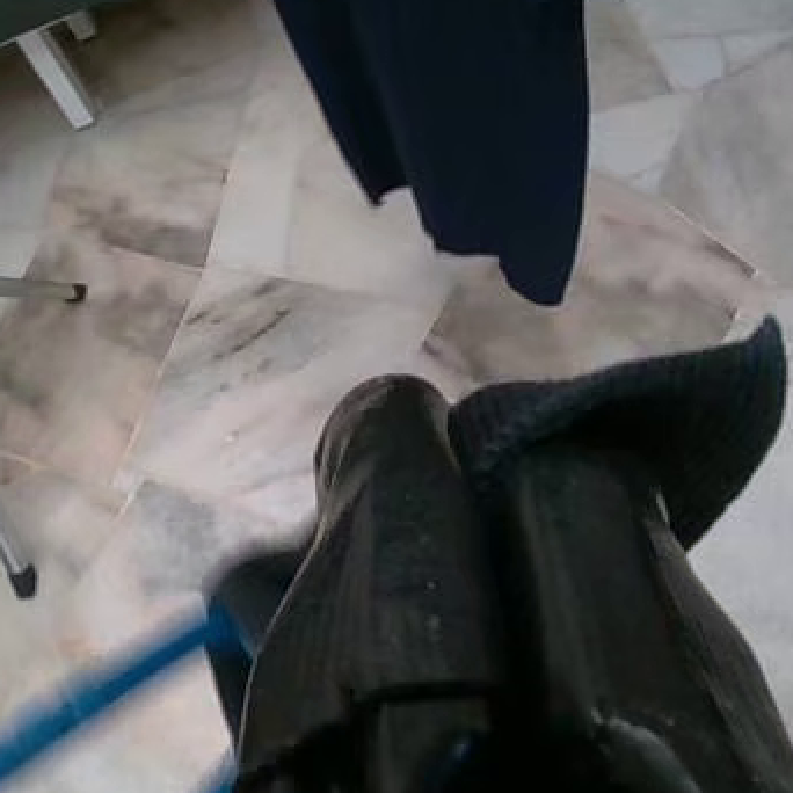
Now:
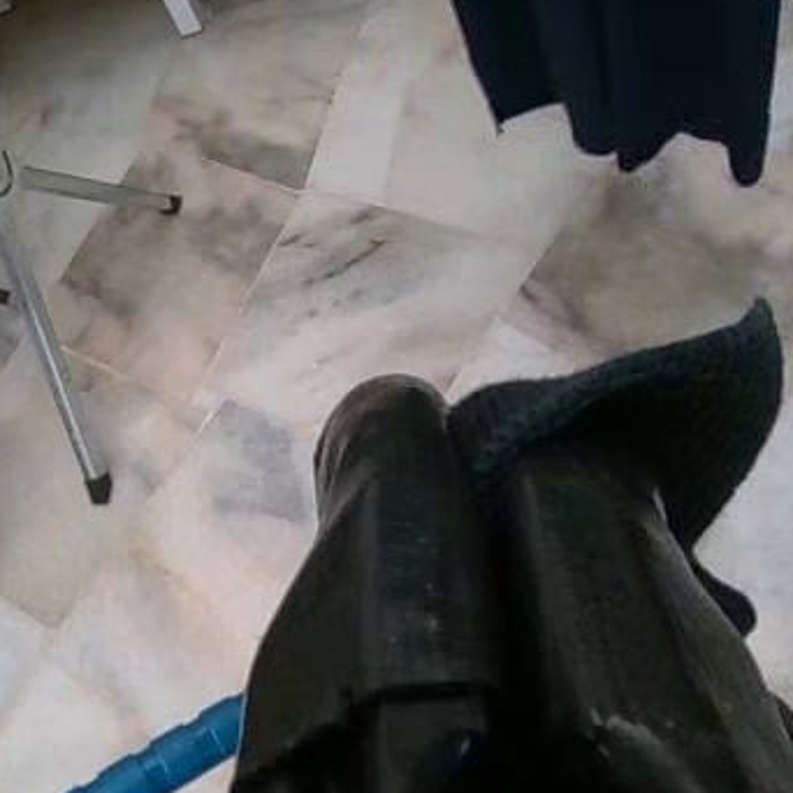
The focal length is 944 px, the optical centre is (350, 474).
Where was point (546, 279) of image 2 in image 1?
[445, 334]
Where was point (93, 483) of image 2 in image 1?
[17, 577]
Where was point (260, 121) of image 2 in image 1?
[158, 205]
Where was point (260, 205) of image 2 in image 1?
[164, 286]
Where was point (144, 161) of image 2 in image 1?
[46, 252]
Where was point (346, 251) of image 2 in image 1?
[252, 323]
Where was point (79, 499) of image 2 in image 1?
[5, 595]
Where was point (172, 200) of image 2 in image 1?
[77, 288]
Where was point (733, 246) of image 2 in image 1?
[619, 287]
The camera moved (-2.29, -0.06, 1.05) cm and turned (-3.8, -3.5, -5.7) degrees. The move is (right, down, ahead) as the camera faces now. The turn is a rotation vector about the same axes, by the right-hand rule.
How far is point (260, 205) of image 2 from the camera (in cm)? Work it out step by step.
Match in image 1: (164, 286)
Lens distortion: small
With the camera's turn undone = (164, 286) rotated by (3.8, 3.5, 5.7) degrees = (243, 207)
Shift in x = 243 − 260 = -17 px
Pixels from centre = 243 − 350 = -107 px
Depth = (focal length × move right − pixels from centre × move ahead) ÷ shift = (944 × (-2.29) − (-107) × 1.05) ÷ (-17) = (-2161.76 − (-112.35)) ÷ (-17) = -2049.41 ÷ (-17) = 120.6 cm
